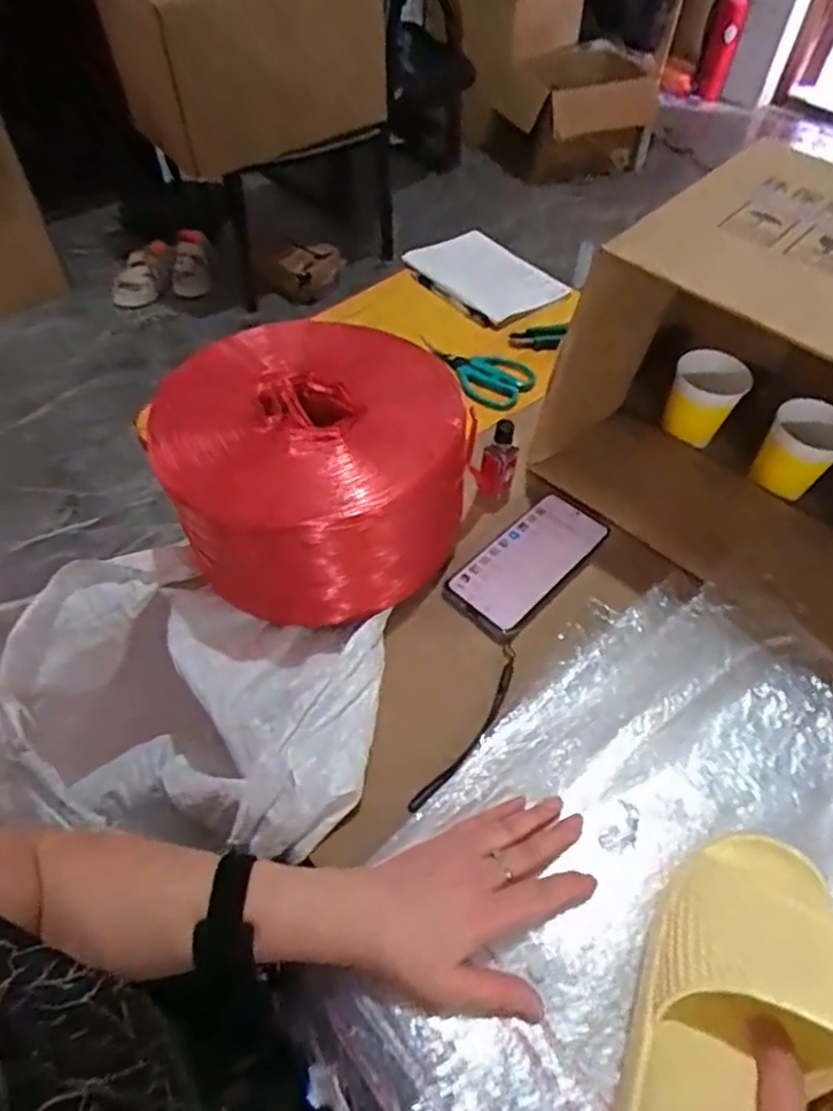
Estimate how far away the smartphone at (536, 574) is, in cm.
60.7
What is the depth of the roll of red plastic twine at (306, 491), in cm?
58.6
